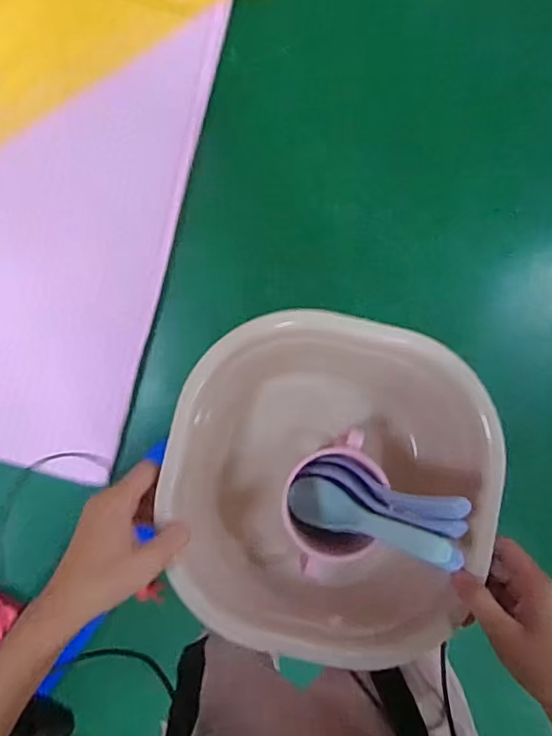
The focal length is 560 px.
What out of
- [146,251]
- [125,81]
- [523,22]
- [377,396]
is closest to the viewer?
[377,396]

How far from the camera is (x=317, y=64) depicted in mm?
1251

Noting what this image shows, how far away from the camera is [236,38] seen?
4.035 feet

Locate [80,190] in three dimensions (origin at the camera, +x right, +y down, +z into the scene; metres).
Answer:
(-0.400, -0.364, 1.151)

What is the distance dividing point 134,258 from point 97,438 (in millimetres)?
413

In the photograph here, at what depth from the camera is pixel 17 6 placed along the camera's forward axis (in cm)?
124.8

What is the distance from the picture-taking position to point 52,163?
113.0 centimetres

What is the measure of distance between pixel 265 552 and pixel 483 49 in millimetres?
1391

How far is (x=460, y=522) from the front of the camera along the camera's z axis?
367 millimetres

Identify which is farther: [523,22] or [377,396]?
[523,22]

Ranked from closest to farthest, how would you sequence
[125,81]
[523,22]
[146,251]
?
[125,81], [146,251], [523,22]

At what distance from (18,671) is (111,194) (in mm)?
1003

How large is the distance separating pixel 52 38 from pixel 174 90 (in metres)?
0.374

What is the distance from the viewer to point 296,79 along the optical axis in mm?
1236

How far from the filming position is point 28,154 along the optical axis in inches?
44.25

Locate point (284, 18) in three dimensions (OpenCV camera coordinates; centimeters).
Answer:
(1.9, -76.7, 122.8)

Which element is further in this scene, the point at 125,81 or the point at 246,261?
the point at 246,261

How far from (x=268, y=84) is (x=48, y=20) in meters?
0.522

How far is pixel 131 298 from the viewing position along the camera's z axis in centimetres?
122.5

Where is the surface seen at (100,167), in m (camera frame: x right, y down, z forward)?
(-0.355, -0.406, 1.133)

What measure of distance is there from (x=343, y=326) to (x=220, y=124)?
95.9 cm

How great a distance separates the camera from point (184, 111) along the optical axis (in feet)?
3.840

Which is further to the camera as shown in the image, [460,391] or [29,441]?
[29,441]
